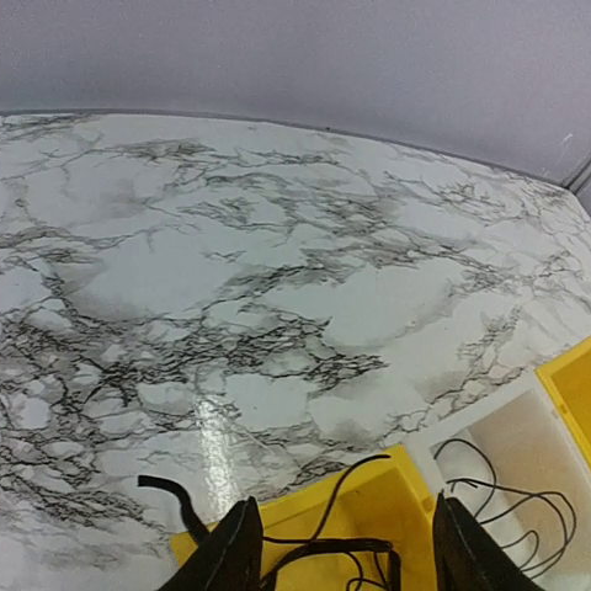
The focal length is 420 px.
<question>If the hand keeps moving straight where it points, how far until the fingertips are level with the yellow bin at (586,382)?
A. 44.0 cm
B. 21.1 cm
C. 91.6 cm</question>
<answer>B</answer>
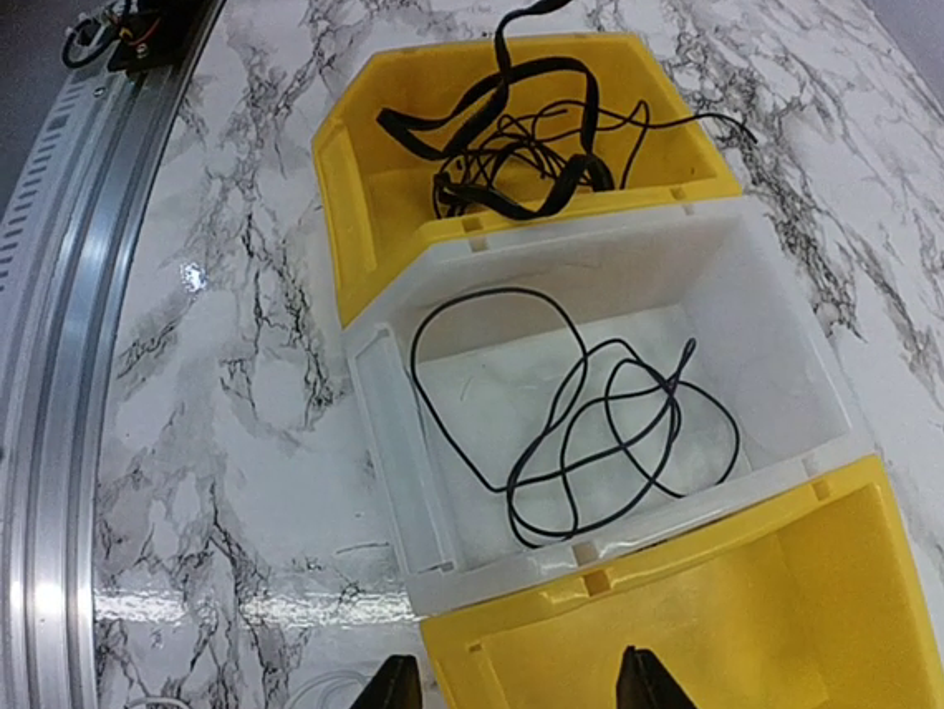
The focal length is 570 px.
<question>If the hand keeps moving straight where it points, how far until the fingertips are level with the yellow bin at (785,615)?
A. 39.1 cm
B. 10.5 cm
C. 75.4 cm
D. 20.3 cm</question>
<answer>B</answer>
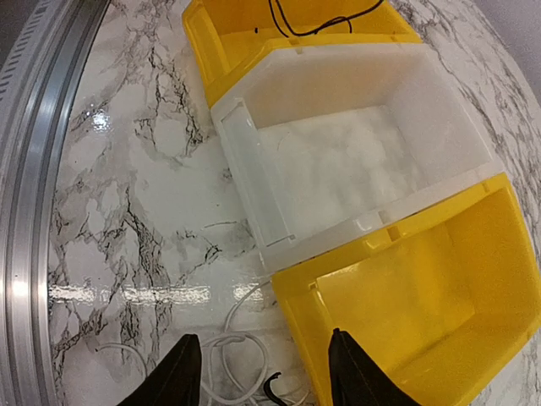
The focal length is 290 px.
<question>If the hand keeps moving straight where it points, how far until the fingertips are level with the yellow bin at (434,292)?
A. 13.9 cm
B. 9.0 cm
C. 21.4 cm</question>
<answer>B</answer>
